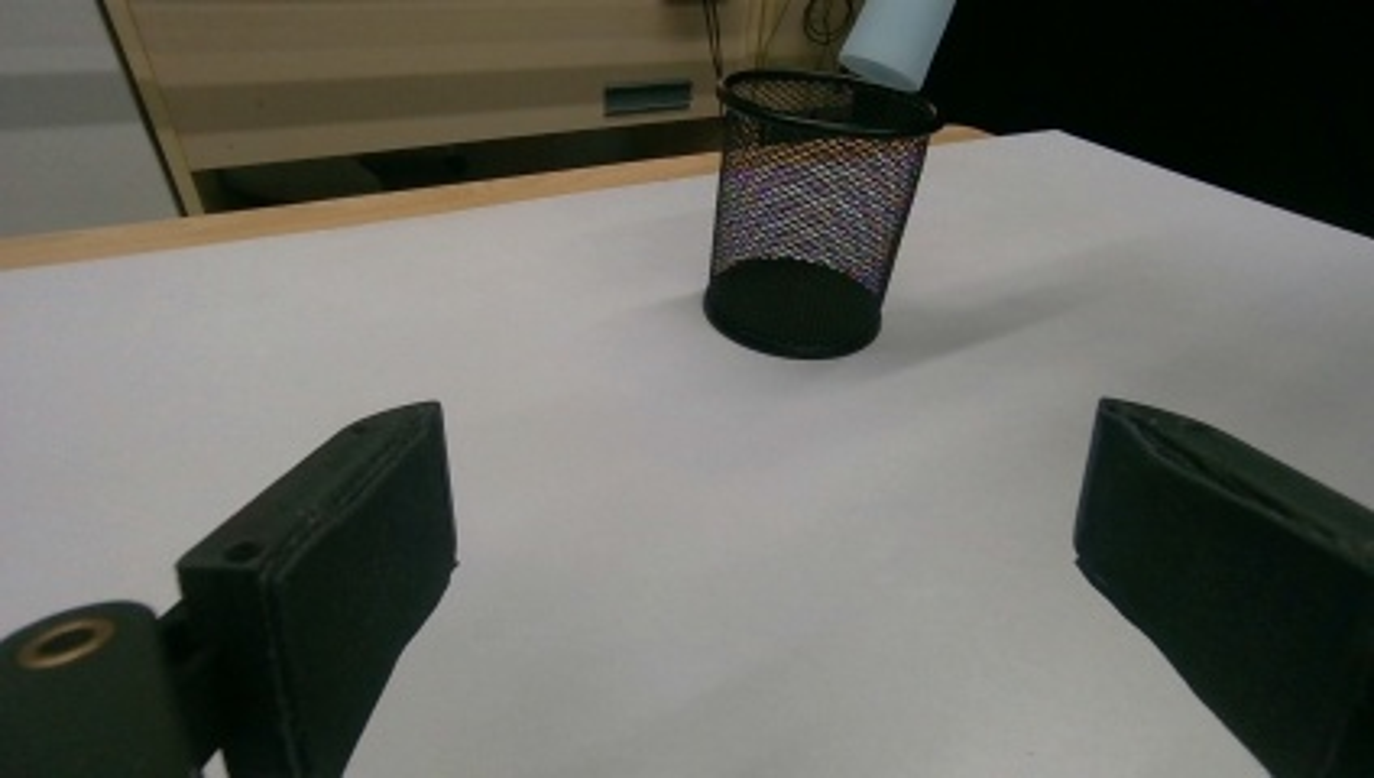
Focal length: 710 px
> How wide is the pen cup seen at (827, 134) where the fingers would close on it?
It measures about 7.6 centimetres.
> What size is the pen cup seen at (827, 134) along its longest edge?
12.4 centimetres end to end.
